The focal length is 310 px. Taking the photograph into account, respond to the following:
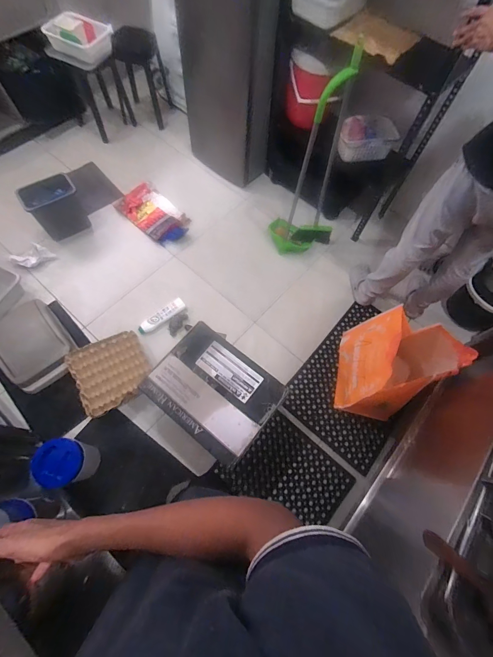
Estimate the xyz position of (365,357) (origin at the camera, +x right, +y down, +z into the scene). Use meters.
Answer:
(0.486, 0.120, 1.252)

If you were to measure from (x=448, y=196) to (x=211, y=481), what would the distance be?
4.575ft

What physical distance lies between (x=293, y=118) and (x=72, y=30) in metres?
1.231

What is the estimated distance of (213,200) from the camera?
2.133m

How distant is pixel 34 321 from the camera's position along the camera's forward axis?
4.921ft

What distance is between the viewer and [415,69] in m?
1.174

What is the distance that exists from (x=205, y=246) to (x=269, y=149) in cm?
69.0

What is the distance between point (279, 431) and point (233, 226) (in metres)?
1.227

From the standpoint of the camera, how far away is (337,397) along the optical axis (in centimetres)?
141.6

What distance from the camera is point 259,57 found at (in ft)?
4.546

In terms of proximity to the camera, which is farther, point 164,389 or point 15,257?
point 15,257

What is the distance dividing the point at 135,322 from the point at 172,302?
222mm

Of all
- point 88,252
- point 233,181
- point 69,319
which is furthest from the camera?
point 233,181

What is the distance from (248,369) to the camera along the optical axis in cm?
121.6

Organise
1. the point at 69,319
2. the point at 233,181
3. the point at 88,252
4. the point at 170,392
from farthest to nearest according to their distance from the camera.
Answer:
1. the point at 233,181
2. the point at 88,252
3. the point at 69,319
4. the point at 170,392

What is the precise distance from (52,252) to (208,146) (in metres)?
1.120

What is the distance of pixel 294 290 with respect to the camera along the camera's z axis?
165.7 cm

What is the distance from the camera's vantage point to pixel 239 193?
6.496 feet

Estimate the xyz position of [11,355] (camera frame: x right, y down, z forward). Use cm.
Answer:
(-104.2, 11.9, 136.0)

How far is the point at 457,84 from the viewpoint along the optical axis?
1.253 m

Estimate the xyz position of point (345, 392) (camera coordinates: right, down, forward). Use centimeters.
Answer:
(42.6, 27.4, 131.8)

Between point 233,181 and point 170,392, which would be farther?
point 233,181

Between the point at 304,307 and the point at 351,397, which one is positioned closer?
the point at 351,397
